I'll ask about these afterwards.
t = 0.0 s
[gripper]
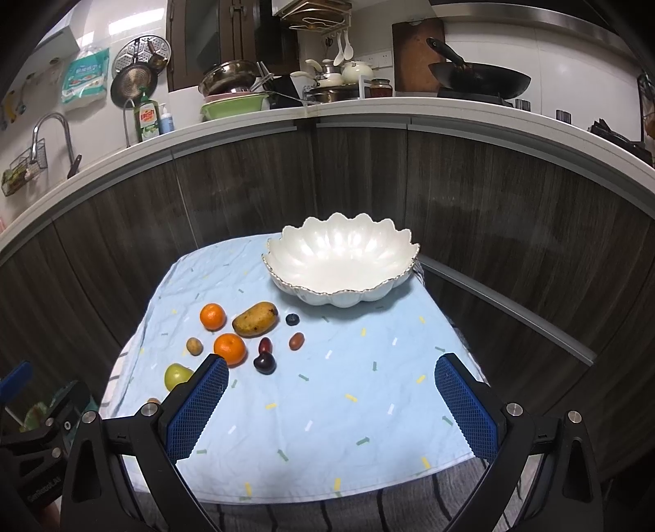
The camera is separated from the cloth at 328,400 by 28.1 centimeters.
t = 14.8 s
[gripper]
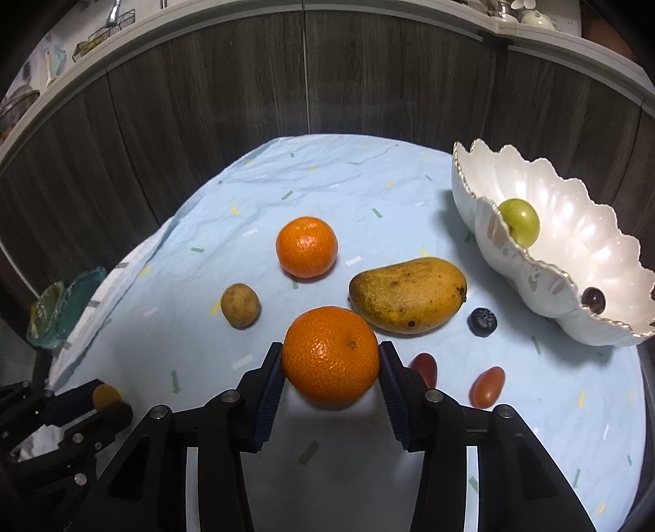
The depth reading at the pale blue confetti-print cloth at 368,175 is 28.8 centimeters.
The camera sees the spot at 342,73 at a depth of 35.4 centimeters.
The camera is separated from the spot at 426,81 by 37.6 centimeters.
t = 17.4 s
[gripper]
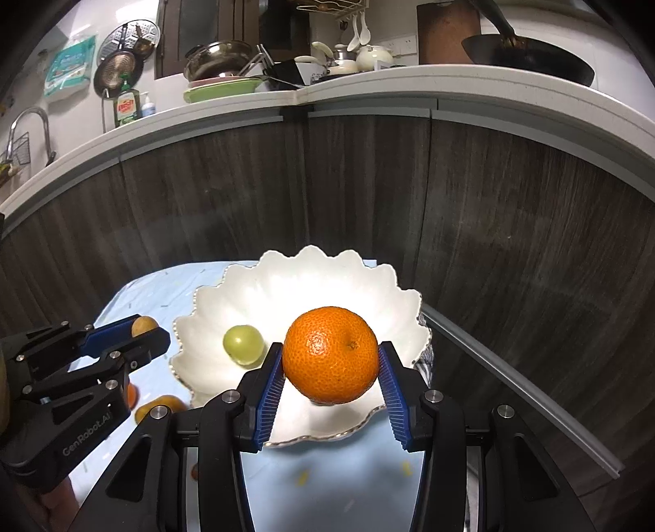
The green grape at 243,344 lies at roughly 25.9 centimeters from the camera.
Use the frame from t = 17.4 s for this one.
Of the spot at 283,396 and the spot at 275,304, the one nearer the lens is the spot at 283,396.
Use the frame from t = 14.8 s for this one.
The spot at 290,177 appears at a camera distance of 28.6 centimeters.
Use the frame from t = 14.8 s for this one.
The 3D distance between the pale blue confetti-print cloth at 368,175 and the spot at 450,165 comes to 14.4 centimeters.
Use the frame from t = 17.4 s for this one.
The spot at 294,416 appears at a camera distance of 22.6 centimeters.
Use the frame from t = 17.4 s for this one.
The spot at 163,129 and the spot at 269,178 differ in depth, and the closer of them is the spot at 163,129.
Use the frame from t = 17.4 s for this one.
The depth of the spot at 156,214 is 45.7 centimeters.
